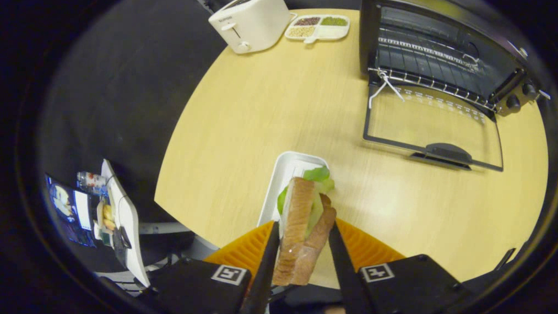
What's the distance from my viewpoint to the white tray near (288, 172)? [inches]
10.1
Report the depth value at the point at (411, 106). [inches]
9.5
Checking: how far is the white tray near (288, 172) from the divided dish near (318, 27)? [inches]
16.8
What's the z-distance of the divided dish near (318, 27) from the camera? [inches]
13.5
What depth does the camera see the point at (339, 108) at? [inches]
11.1
